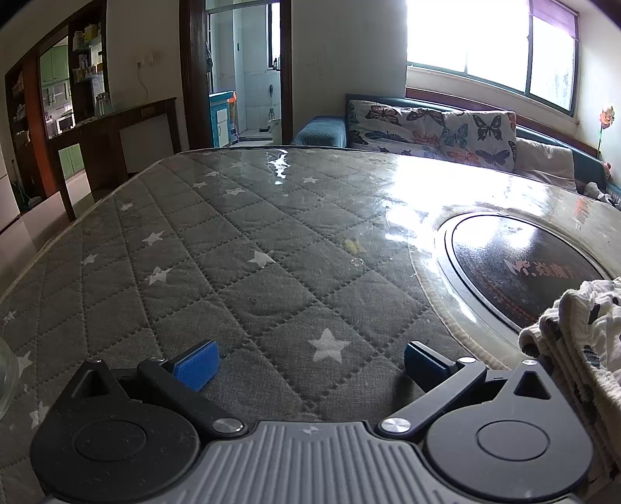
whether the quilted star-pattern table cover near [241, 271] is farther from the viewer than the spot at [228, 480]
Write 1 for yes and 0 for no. 1
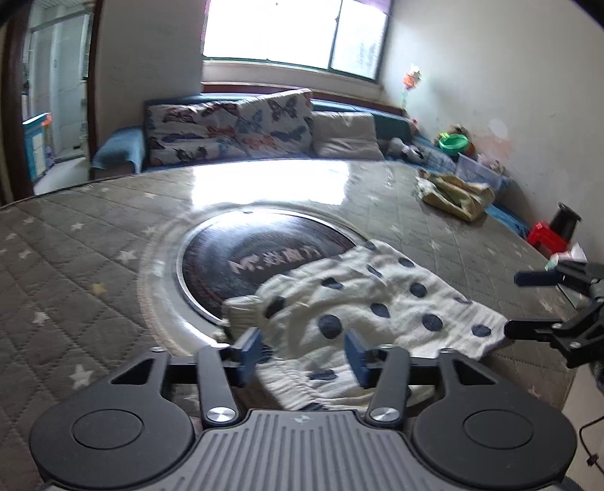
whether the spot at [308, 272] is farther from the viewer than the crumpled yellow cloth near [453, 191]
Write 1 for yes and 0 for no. 0
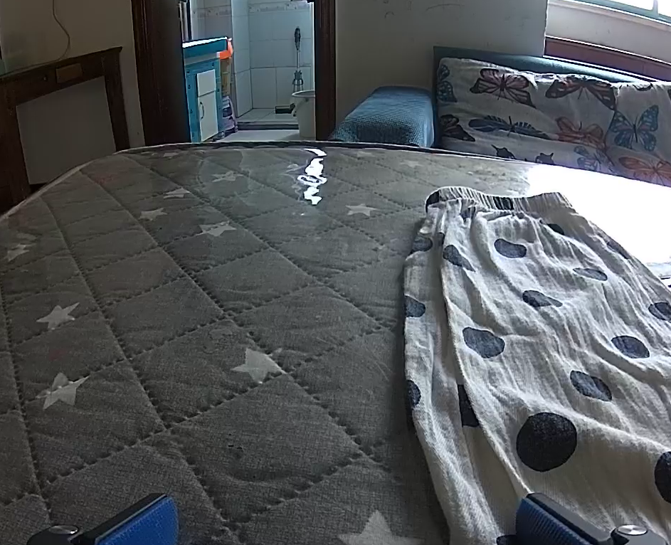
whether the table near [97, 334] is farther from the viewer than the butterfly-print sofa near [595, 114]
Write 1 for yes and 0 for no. 0
